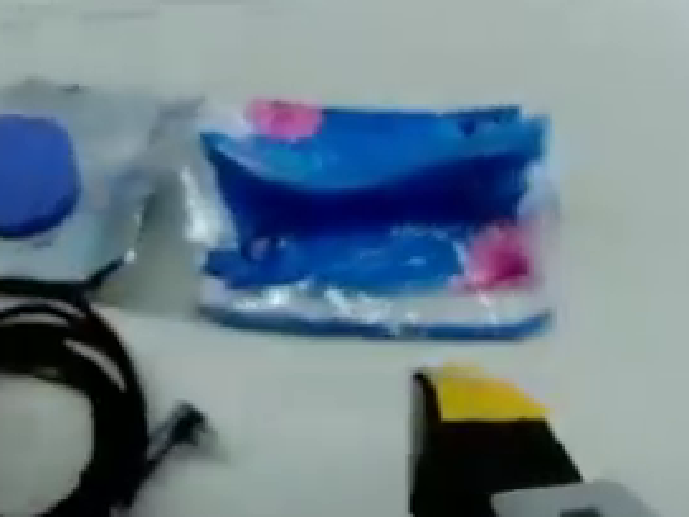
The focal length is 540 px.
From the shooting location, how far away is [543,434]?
9.2 cm

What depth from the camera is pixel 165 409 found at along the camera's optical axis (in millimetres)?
175

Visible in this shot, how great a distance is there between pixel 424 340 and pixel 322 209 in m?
0.061

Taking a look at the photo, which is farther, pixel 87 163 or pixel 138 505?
pixel 87 163

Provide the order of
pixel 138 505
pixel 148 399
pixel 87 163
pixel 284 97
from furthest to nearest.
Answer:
pixel 284 97 > pixel 87 163 > pixel 148 399 > pixel 138 505

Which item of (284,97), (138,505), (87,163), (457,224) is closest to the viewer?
(138,505)

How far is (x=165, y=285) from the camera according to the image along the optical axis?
0.664 ft

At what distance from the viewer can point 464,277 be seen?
19.7cm

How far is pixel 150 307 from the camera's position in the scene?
0.197 meters

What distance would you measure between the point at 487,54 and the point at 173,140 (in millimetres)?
171

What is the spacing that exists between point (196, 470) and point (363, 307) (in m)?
0.080

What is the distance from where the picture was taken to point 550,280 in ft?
0.647

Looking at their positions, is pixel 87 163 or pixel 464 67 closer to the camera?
pixel 87 163

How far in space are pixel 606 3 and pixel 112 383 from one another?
1.122ft

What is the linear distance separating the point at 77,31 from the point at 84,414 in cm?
27.0

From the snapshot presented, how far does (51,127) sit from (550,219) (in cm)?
23.8

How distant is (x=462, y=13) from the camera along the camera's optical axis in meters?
0.290

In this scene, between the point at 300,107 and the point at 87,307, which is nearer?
the point at 87,307

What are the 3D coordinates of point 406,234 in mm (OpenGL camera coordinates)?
(24, 8, -204)

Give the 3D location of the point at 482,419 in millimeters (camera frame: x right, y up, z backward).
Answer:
(28, -31, -98)

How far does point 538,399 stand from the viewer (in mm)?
174

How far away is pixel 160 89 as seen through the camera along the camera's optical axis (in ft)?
0.876

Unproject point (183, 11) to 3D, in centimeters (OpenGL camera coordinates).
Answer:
(-10.0, 15.9, -31.0)
